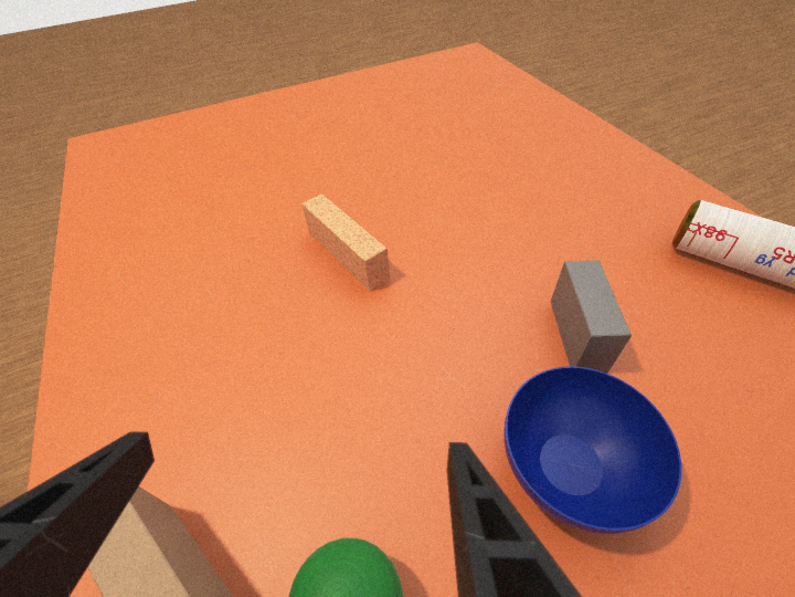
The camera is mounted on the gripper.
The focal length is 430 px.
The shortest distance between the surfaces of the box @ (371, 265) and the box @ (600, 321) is 16.5 centimetres.
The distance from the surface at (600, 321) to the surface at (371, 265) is 21.1 centimetres.
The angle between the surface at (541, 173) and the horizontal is 0 degrees.
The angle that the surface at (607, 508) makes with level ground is 39 degrees.
